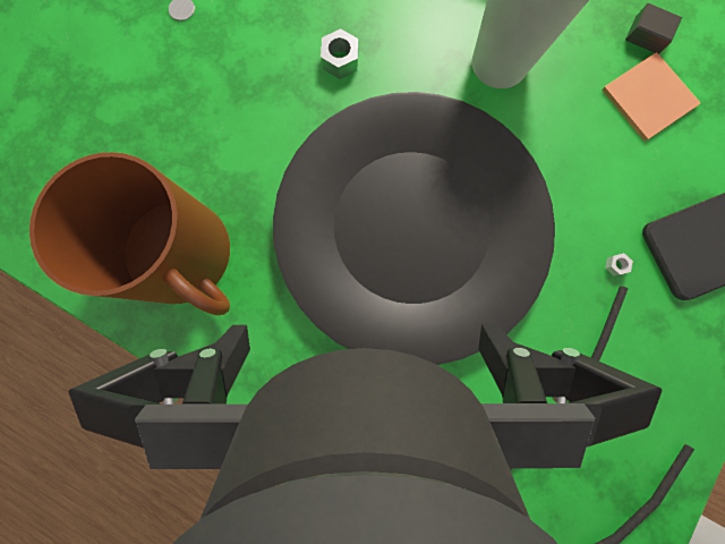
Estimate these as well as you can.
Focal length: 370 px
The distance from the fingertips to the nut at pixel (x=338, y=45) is 30.8cm.
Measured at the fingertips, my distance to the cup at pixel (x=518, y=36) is 26.6cm.
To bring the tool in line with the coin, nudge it left.
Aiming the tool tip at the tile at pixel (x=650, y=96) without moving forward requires 25.7cm to the right and 9.3cm up.
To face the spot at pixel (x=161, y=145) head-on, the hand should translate 18.2cm to the left and 5.2cm up.
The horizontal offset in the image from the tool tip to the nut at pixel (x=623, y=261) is 21.9cm to the right.
